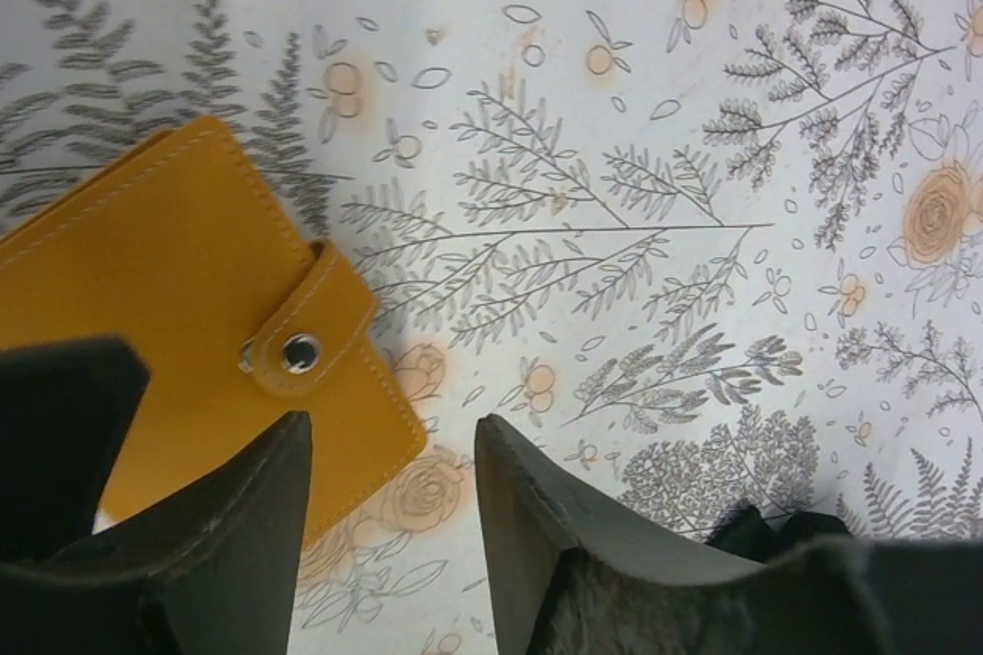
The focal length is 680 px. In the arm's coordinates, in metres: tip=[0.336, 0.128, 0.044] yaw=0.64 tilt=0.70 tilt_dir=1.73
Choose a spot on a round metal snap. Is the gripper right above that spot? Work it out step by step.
Round metal snap: at (303, 346)
Going straight down, the gripper lands at: (356, 394)
Gap right in the picture: about -0.013 m
Gap up in the picture: about 0.014 m
Picture right, in the arm's axes = (cos(yaw), sin(yaw)) = (cos(0.64), sin(0.64)) = (0.802, 0.597)
Picture up, in the arm's axes = (-sin(yaw), cos(yaw)) = (-0.597, 0.802)
Move = gap right * picture right + gap up * picture up = -0.013 * (0.802, 0.597) + 0.014 * (-0.597, 0.802) = (-0.019, 0.003) m
Target = tip + move = (0.336, 0.128) + (-0.019, 0.003) = (0.317, 0.131) m
Length of the move = sqrt((-0.019)^2 + 0.003^2) = 0.019 m
Lined up (within 0.02 m)? 0.019 < 0.02, so yes
